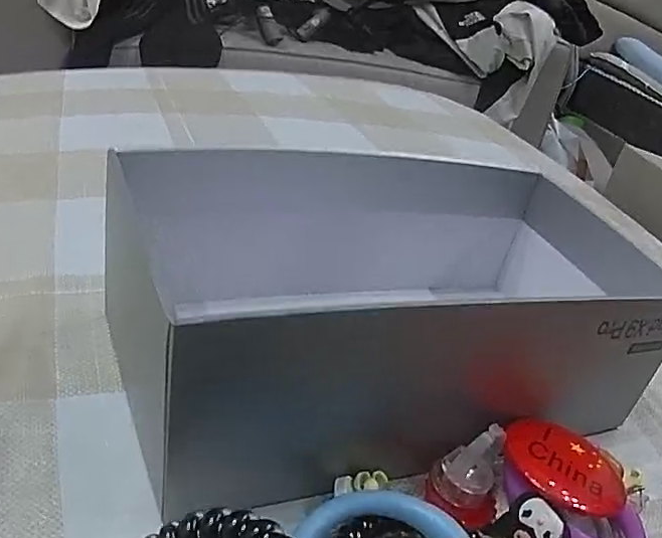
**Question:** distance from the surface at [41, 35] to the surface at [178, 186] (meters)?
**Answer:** 1.017 meters

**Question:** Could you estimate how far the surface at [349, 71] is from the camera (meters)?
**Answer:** 1.296 meters

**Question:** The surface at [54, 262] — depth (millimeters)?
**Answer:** 241 millimeters

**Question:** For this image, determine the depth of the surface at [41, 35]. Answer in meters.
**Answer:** 1.003 meters

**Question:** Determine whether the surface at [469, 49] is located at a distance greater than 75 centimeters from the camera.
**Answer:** Yes

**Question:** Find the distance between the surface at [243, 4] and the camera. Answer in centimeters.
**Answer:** 124.8 centimeters

